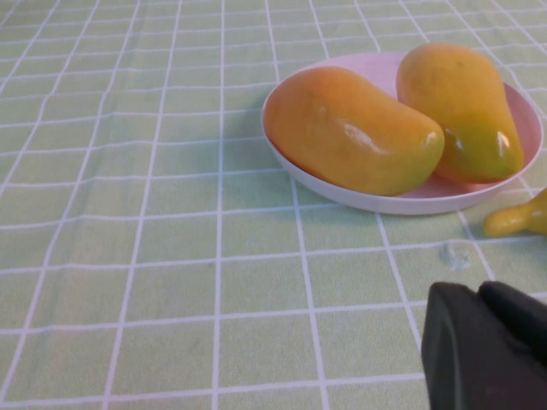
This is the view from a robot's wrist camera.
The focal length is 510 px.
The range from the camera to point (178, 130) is 16in.
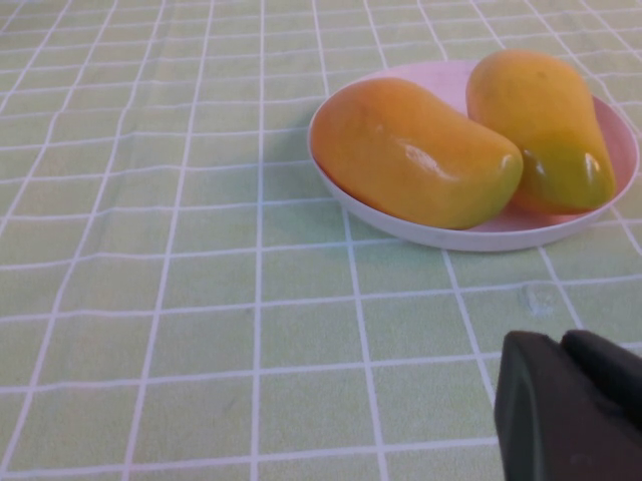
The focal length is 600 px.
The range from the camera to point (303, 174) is 15in.
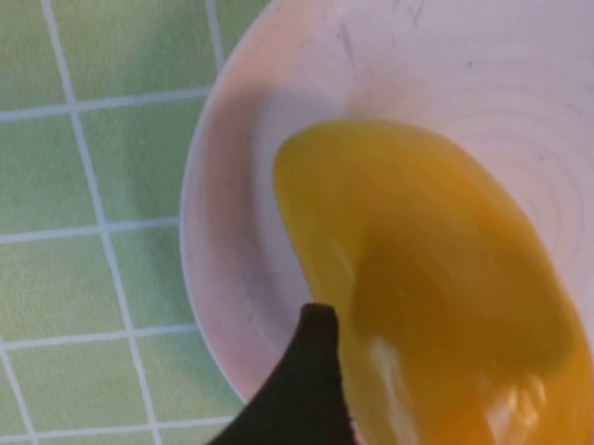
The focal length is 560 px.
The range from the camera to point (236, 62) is 6in.
